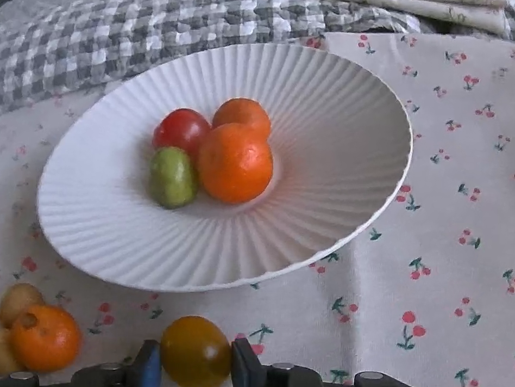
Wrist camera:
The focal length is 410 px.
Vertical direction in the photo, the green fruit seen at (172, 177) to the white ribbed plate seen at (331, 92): up.
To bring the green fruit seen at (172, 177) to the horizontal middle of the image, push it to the right.
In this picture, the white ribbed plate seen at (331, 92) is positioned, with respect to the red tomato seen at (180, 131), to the right.
